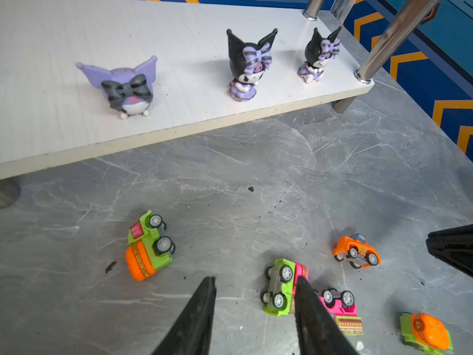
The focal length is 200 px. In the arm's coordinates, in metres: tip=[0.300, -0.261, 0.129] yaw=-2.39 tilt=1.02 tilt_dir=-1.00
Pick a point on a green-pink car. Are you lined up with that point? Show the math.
Green-pink car: at (279, 287)
Where the gripper would land, going straight down: (217, 294)
Offset right in the picture ≈ 0.054 m
Offset up in the picture ≈ 0.003 m
Picture right, in the arm's axes = (cos(yaw), sin(yaw)) = (cos(-2.39), sin(-2.39)) = (-0.731, -0.683)
Picture up, in the arm's axes = (-sin(yaw), cos(yaw)) = (0.683, -0.731)
Move = offset right × picture right + offset up × picture up = 0.054 × (-0.731, -0.683) + 0.003 × (0.683, -0.731) = (-0.037, -0.039) m
Goal = tip + move = (0.300, -0.261) + (-0.037, -0.039) = (0.263, -0.300) m
Distance to move = √((-0.037)² + (-0.039)²) = 0.054 m
Lined up (within 0.02 m)? 0.054 ≥ 0.02, so no
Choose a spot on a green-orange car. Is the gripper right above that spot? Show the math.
Green-orange car: at (149, 244)
Where the gripper would land, going straight down: (217, 294)
Offset right in the picture ≈ -0.065 m
Offset up in the picture ≈ 0.035 m
Picture right, in the arm's axes = (cos(yaw), sin(yaw)) = (cos(-2.39), sin(-2.39)) = (-0.731, -0.683)
Picture up, in the arm's axes = (-sin(yaw), cos(yaw)) = (0.683, -0.731)
Move = offset right × picture right + offset up × picture up = -0.065 × (-0.731, -0.683) + 0.035 × (0.683, -0.731) = (0.071, 0.019) m
Goal = tip + move = (0.300, -0.261) + (0.071, 0.019) = (0.371, -0.242) m
Distance to move = √(0.071² + 0.019²) = 0.073 m
Lined up (within 0.02 m)? 0.073 ≥ 0.02, so no
